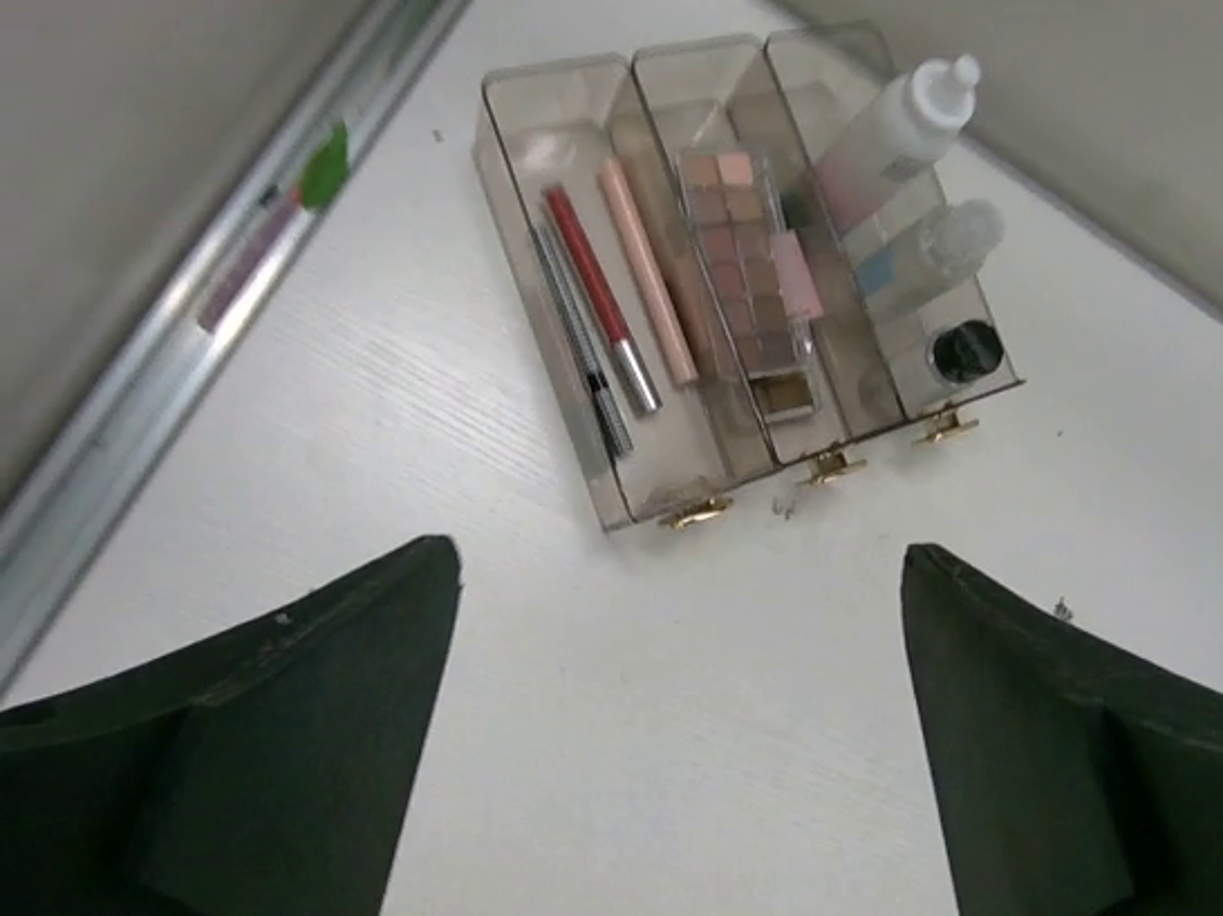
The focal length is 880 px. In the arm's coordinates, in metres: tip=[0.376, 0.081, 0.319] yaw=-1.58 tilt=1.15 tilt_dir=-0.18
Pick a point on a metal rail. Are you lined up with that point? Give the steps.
Metal rail: at (213, 332)
Going straight down, the gripper lands at: (477, 627)
Error right in the picture ≈ -0.132 m
Error up in the picture ≈ 0.136 m
Picture right, in the arm's axes = (cos(yaw), sin(yaw)) = (cos(-1.58), sin(-1.58)) = (-0.009, -1.000)
Picture up, in the arm's axes = (-sin(yaw), cos(yaw)) = (1.000, -0.009)
Move = error right * picture right + error up * picture up = -0.132 * (-0.009, -1.000) + 0.136 * (1.000, -0.009) = (0.137, 0.131) m
Goal = tip + move = (0.376, 0.081) + (0.137, 0.131) = (0.513, 0.212) m
Distance to move = sqrt(0.137^2 + 0.131^2) = 0.190 m
Lined up (within 0.02 m)? 0.190 >= 0.02, so no
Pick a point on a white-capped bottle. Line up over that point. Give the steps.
White-capped bottle: at (901, 124)
Going straight down, the gripper lands at: (477, 627)
Error right in the picture ≈ 0.164 m
Error up in the picture ≈ 0.231 m
Picture right, in the arm's axes = (cos(yaw), sin(yaw)) = (cos(-1.58), sin(-1.58)) = (-0.009, -1.000)
Picture up, in the arm's axes = (-sin(yaw), cos(yaw)) = (1.000, -0.009)
Move = error right * picture right + error up * picture up = 0.164 * (-0.009, -1.000) + 0.231 * (1.000, -0.009) = (0.230, -0.166) m
Goal = tip + move = (0.376, 0.081) + (0.230, -0.166) = (0.606, -0.085) m
Distance to move = sqrt(0.230^2 + (-0.166)^2) = 0.284 m
Lined up already (within 0.02 m)? 0.284 >= 0.02, so no
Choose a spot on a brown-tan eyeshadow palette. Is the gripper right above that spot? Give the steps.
Brown-tan eyeshadow palette: at (749, 260)
Going straight down, the gripper lands at: (477, 627)
Error right in the picture ≈ 0.125 m
Error up in the picture ≈ 0.196 m
Picture right, in the arm's axes = (cos(yaw), sin(yaw)) = (cos(-1.58), sin(-1.58)) = (-0.009, -1.000)
Picture up, in the arm's axes = (-sin(yaw), cos(yaw)) = (1.000, -0.009)
Move = error right * picture right + error up * picture up = 0.125 * (-0.009, -1.000) + 0.196 * (1.000, -0.009) = (0.195, -0.127) m
Goal = tip + move = (0.376, 0.081) + (0.195, -0.127) = (0.571, -0.046) m
Distance to move = sqrt(0.195^2 + (-0.127)^2) = 0.233 m
Lined up (within 0.02 m)? 0.233 >= 0.02, so no
